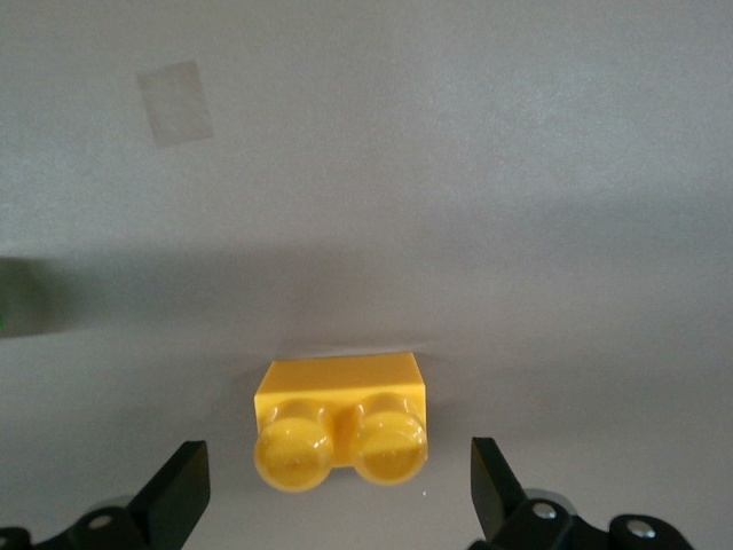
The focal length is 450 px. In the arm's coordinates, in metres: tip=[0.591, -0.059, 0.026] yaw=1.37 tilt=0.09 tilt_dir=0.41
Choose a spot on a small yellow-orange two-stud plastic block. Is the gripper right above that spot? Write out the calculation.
Small yellow-orange two-stud plastic block: pixel (335, 411)
Spot straight below the gripper: (342, 447)
Offset right in the image ≈ -0.002 m
Offset up in the image ≈ 0.015 m
Image right, in the arm's axes = (cos(yaw), sin(yaw)) = (cos(1.37), sin(1.37)) = (0.199, 0.980)
Image up, in the arm's axes = (-sin(yaw), cos(yaw)) = (-0.980, 0.199)
Move = offset right * image right + offset up * image up = -0.002 * (0.199, 0.980) + 0.015 * (-0.980, 0.199) = (-0.015, 0.001) m
Target = tip + move = (0.591, -0.059) + (-0.015, 0.001) = (0.576, -0.058) m
Length of the move = sqrt((-0.015)^2 + 0.001^2) = 0.015 m
Lined up (within 0.02 m)? 0.015 < 0.02, so yes
